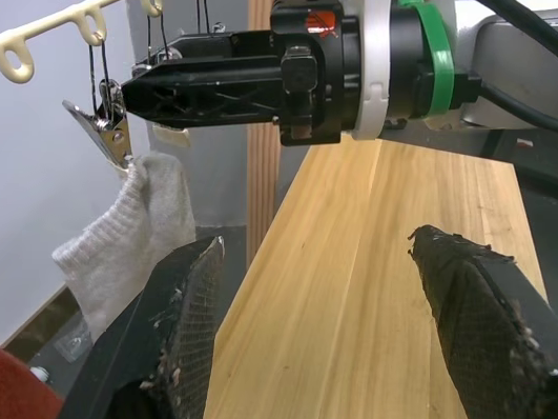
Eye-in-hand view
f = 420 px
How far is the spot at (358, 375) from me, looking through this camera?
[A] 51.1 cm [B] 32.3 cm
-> [B]
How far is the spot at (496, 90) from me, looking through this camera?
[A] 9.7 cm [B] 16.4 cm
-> [B]
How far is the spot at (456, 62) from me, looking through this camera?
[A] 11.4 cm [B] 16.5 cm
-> [B]
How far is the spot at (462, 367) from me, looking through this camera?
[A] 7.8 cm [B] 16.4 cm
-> [A]
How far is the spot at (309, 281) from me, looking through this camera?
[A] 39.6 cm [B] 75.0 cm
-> [A]
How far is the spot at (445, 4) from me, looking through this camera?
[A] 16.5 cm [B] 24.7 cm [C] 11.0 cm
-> [A]
